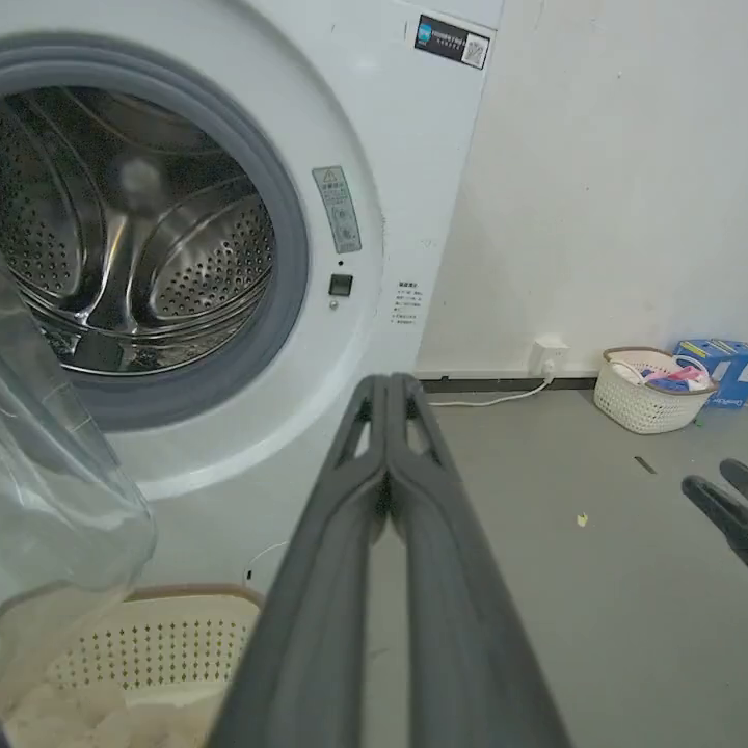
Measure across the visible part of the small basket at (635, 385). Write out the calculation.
Real size ~ 28.1 cm
Edge pixels: (600, 367), (696, 416)
Apparent size = sqrt((696 - 600)**2 + (416 - 367)**2) = 108 px
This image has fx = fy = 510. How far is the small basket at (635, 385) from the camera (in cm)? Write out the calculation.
Depth = focal length * real size / apparent size = 510 * 28.1 / 108 = 132.7 cm
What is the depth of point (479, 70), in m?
0.418
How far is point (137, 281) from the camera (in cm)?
78.4
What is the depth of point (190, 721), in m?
0.492
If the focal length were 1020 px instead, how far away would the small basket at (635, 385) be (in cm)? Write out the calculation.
Depth = focal length * real size / apparent size = 1020 * 28.1 / 108 = 265.4 cm
